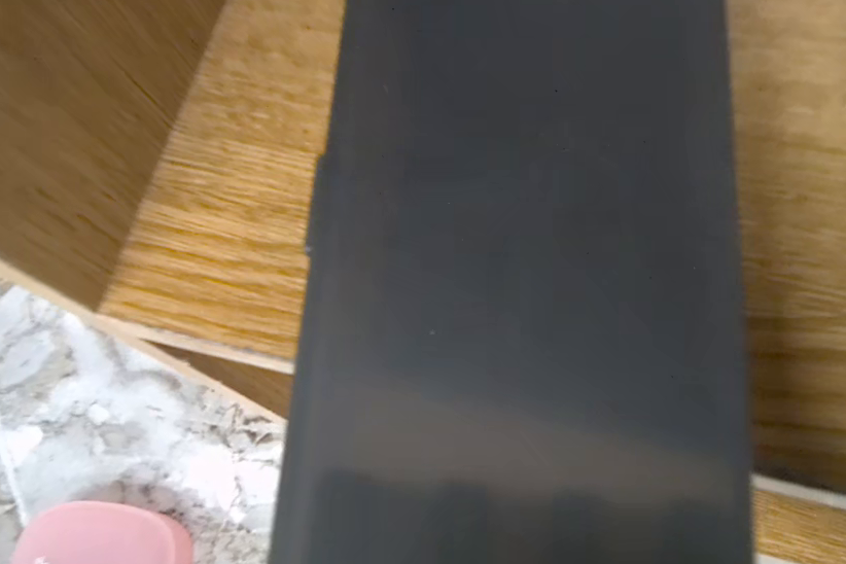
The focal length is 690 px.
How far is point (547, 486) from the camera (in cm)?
9.7
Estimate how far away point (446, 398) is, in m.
0.10
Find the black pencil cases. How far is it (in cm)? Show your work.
Position in the image: (526, 277)
Edge pixels: (296, 359), (745, 359)
Apparent size = 745 − 296 = 449 px
True size ≈ 6.7 cm
Distance = focal length × true size ÷ apparent size = 690 × 6.7 ÷ 449 = 10.3 cm
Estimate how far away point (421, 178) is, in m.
0.11
